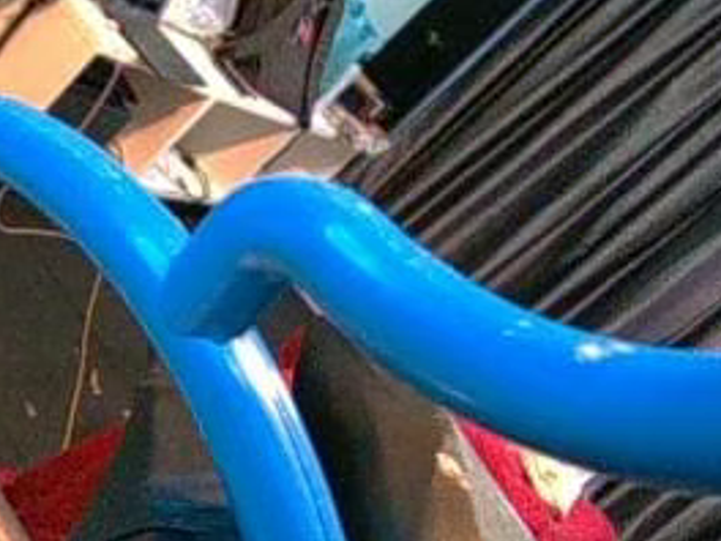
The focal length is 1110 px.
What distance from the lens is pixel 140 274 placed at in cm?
6.8

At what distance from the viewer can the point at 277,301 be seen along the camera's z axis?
6.6 cm

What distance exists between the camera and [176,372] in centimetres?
6.8

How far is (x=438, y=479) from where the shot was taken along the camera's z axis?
0.073 metres

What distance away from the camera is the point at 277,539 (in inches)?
2.59

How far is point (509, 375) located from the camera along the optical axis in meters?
0.061

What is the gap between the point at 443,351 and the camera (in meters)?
0.060

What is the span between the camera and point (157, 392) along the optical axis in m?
0.077

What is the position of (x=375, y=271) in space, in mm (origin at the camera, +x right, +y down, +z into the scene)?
(1, 0, 60)

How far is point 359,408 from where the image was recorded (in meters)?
0.076

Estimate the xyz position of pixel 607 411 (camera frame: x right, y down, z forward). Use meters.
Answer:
(0.013, 0.008, 0.063)

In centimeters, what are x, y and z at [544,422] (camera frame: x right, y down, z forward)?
(1.0, 0.8, 6.2)
